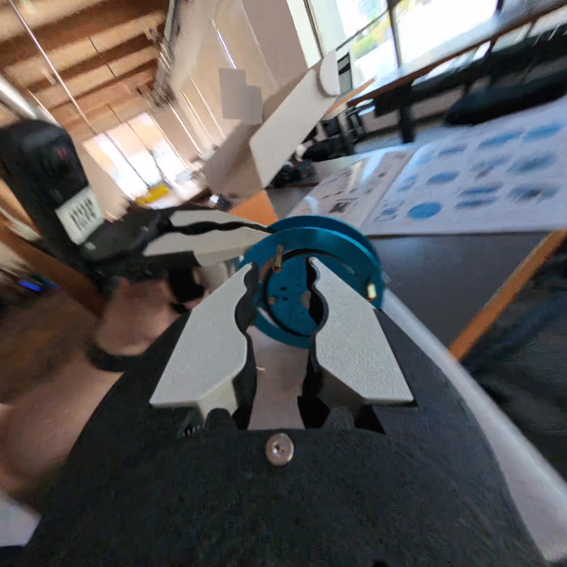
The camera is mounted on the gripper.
> Depth of point 172,25 minus depth of point 131,496 in feet?
13.9 feet
> For this image, is the camera closer to point 139,15 or not, when compared with point 403,55? Return a boolean.
False
> distance camera point 26,344
I need it in feet.
11.0 feet
> In this picture, how far from the camera is point 553,277 in feet?
2.3 feet
> What's the distance between point 139,15 and point 59,431 in feet?
20.3 feet
> Quick one: depth of point 59,431 in feet?
0.9 feet
